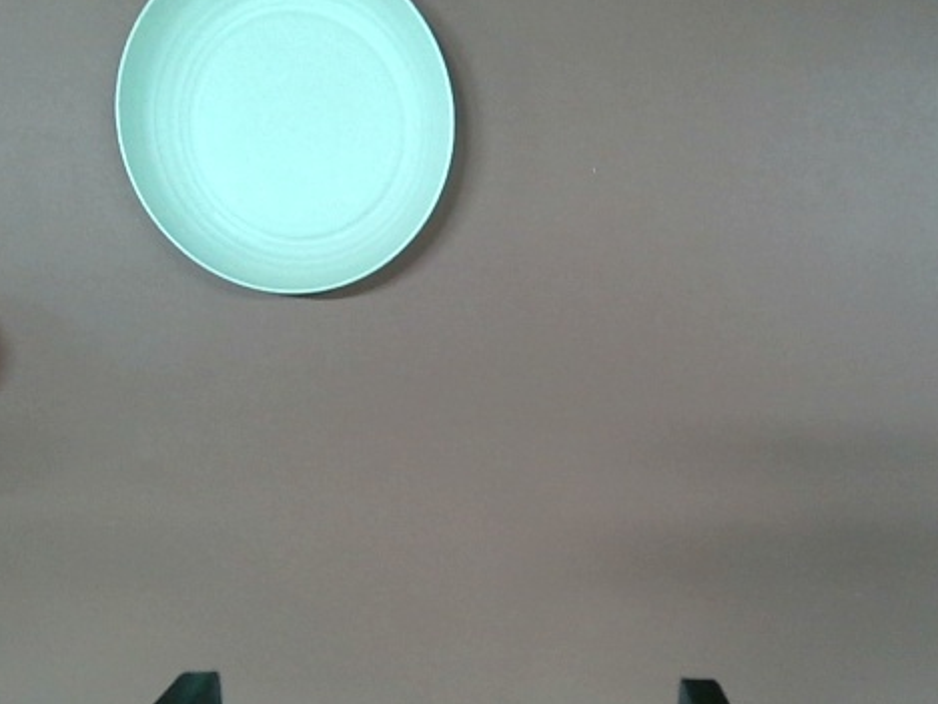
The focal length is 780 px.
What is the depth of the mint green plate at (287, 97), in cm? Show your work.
True size ≈ 22.6 cm
Edge pixels: (117, 114), (453, 114)
Size in pixels = 453 - 117 = 336 px
Distance from the camera = focal length × true size / size in pixels = 780 × 22.6 / 336 = 52.5 cm
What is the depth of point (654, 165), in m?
0.536
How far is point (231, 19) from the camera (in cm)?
52.0
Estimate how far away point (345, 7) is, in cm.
51.6
